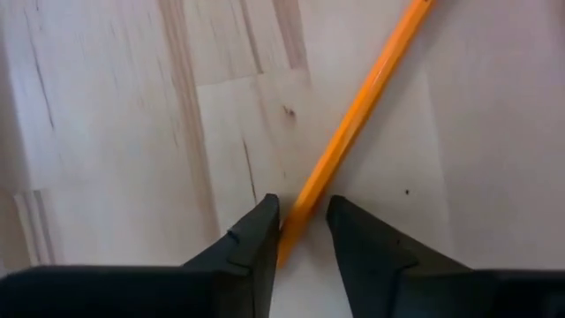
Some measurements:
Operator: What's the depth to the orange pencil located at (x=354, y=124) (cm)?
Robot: 8.8 centimeters.
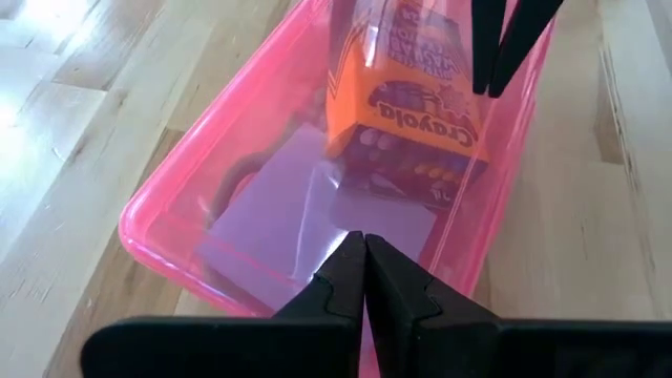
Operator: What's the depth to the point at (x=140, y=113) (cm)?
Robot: 19.1 centimeters.
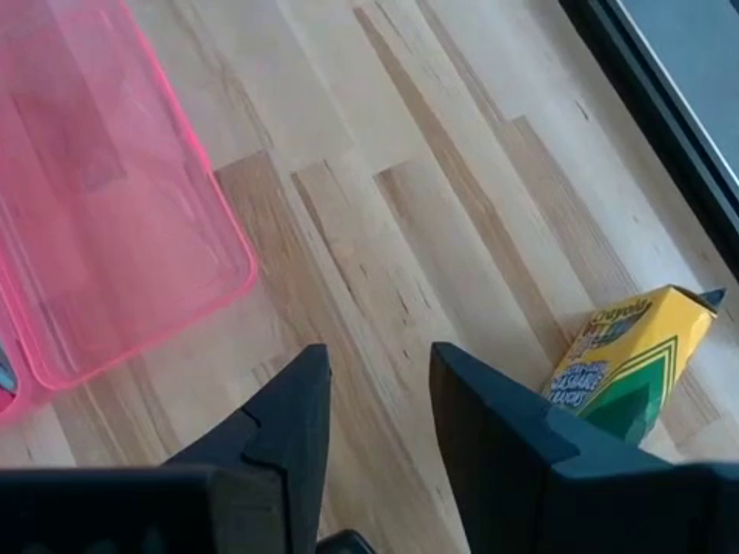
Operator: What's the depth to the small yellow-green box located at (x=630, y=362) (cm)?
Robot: 23.9 centimeters.
